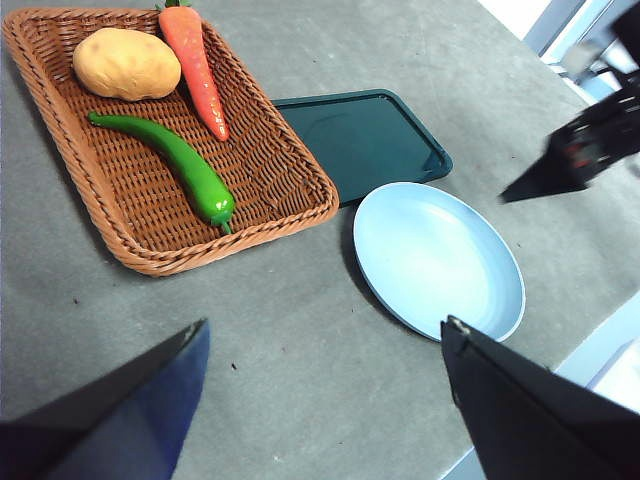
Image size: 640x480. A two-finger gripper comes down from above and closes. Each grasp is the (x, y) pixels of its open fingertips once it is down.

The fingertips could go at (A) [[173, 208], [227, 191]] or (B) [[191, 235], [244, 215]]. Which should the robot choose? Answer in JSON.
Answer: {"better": "A", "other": "off_balance"}

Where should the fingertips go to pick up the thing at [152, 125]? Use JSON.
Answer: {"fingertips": [[128, 159], [191, 138]]}

